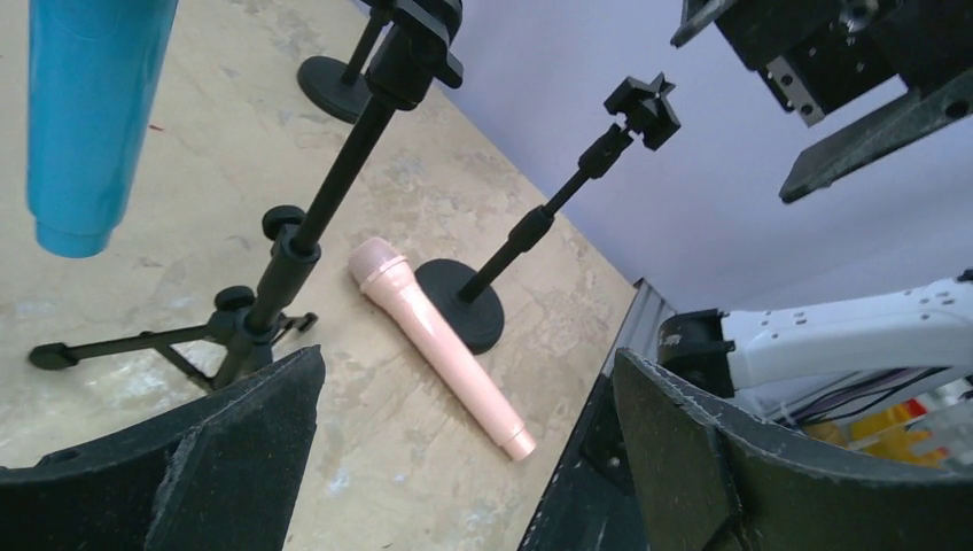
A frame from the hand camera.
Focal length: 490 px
To grasp the bright blue microphone seen at (99, 39), the jaws have to slide left.
Given the small tripod seen at (457, 287) and the peach-pink microphone seen at (376, 263), the closer one to the gripper is the peach-pink microphone.
